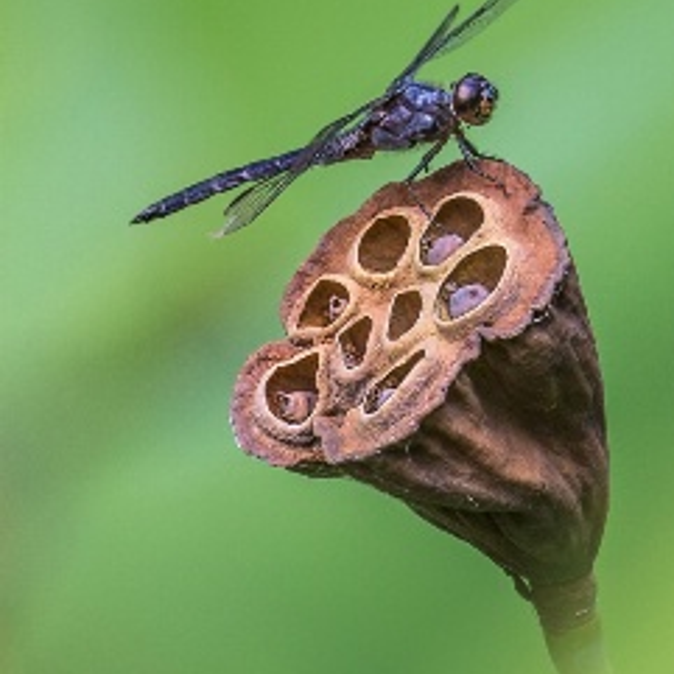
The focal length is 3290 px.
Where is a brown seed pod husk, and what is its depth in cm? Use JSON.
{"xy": [446, 373], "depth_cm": 34.0}
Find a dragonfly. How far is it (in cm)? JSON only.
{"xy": [378, 118], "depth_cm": 43.1}
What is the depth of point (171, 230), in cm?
52.1
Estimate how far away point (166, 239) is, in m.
0.520
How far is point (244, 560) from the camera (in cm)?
46.1
